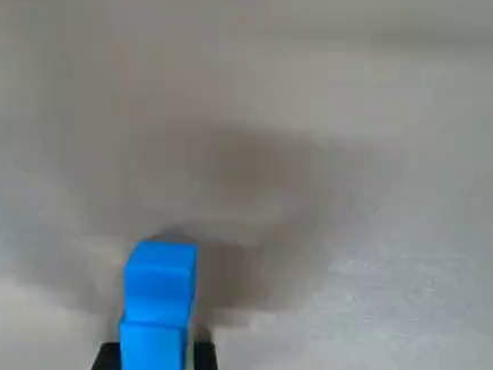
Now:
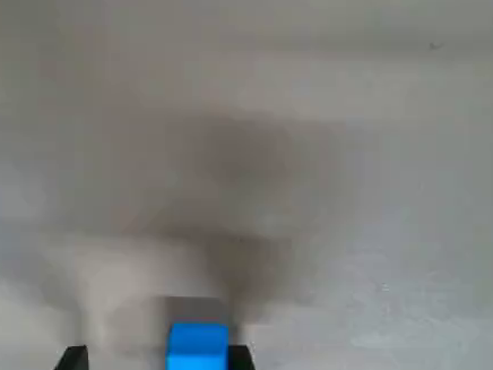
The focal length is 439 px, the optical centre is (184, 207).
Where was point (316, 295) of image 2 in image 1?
[289, 213]
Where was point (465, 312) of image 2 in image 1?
[450, 235]
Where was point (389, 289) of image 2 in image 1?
[368, 207]
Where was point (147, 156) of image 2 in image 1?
[110, 53]
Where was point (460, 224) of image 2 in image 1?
[448, 133]
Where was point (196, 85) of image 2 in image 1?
out of view
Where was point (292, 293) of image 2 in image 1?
[263, 210]
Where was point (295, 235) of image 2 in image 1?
[268, 144]
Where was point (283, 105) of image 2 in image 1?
out of view
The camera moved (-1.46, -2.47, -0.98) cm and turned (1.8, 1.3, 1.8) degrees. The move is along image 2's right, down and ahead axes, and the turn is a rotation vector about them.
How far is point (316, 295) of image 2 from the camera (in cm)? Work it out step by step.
Match in image 1: (289, 213)
Lens distortion: small
With the camera's turn undone = (289, 213) rotated by (-1.8, -1.3, -1.8) degrees = (279, 224)
Shift in y = 224 - 295 = -71 px
Pixels from centre = 224 - 207 = 17 px
Depth = (focal length * move down - pixels from centre * move ahead) / shift = (439 * (-2.47) - 17 * (-0.98)) / (-71) = (-1084.33 - (-16.66)) / (-71) = -1067.67 / (-71) = 15.0 cm
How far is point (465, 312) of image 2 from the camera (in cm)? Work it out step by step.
Match in image 1: (450, 235)
Lens distortion: small
With the camera's turn undone = (450, 235) rotated by (-1.8, -1.3, -1.8) degrees = (438, 240)
Shift in y = 240 - 312 = -72 px
Pixels from centre = 240 - 207 = 33 px
Depth = (focal length * move down - pixels from centre * move ahead) / shift = (439 * (-2.47) - 33 * (-0.98)) / (-72) = (-1084.33 - (-32.34)) / (-72) = -1051.99 / (-72) = 14.6 cm
